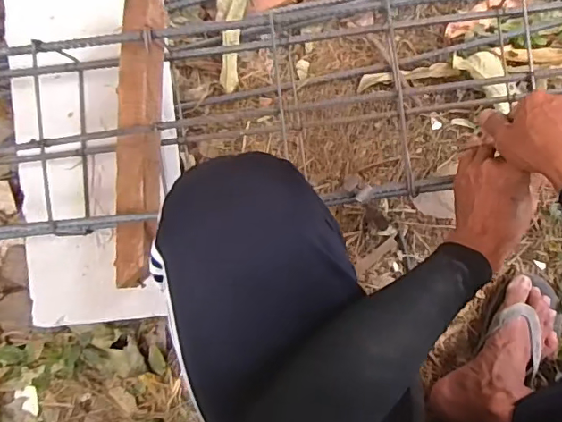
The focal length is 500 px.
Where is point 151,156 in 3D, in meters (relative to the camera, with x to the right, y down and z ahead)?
(-0.153, -0.065, 0.639)

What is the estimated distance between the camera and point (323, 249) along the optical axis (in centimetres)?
40.3

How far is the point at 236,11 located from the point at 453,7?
12.82 inches

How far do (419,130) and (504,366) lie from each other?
13.97 inches

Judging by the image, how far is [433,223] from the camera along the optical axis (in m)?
0.72

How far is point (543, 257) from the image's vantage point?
2.223ft

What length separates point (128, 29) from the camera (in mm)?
638

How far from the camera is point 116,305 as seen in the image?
0.72 meters

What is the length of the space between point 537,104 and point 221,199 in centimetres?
30.1

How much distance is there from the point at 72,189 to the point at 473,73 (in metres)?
0.58

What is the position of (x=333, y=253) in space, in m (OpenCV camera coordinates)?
(0.047, 0.036, 0.419)

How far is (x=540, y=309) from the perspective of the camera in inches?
25.39

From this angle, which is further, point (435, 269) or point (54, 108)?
point (54, 108)

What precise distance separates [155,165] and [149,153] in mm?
18

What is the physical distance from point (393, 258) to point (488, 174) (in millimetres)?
264

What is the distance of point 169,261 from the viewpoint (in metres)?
0.41

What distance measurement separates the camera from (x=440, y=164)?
2.371 feet

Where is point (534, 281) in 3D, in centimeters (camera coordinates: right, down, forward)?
(36.8, 10.2, 67.5)

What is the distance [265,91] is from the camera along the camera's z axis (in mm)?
777
